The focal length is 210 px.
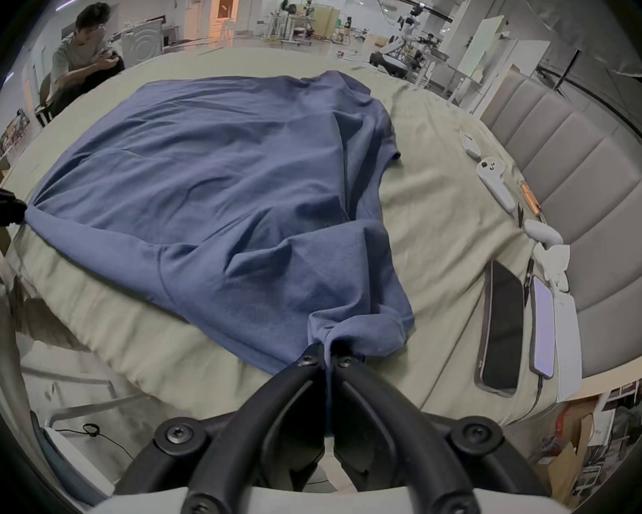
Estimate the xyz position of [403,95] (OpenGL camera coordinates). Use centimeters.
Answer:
(25.5, 51.0, -50.5)

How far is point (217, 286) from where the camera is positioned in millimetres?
130

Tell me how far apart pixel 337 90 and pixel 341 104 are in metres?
0.05

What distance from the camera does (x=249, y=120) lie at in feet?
0.79

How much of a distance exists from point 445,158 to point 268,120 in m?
0.32

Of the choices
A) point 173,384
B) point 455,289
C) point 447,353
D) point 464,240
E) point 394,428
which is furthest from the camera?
point 464,240

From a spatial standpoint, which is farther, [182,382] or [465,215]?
[465,215]

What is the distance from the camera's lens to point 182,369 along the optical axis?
0.373 feet

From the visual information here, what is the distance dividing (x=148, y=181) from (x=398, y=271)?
11.07 inches

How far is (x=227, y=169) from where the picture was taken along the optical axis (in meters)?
0.20

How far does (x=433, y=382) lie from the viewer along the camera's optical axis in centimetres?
14.1

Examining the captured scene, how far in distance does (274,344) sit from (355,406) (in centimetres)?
7.7

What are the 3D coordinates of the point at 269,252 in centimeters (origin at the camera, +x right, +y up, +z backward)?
(-3.5, 0.3, -14.0)

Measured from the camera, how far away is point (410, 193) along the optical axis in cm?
24.6

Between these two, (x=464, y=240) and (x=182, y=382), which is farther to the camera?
(x=464, y=240)

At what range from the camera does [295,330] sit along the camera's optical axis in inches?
5.30

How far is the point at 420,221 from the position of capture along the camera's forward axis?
22.5 centimetres

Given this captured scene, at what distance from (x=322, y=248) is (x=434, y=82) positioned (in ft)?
18.38

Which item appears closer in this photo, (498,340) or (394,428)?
(394,428)

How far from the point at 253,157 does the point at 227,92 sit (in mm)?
247

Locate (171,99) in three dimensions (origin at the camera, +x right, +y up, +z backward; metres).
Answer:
(-0.288, 0.296, -0.263)

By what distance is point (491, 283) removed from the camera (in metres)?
0.20

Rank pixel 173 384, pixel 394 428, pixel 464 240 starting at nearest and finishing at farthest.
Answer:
pixel 394 428 < pixel 173 384 < pixel 464 240
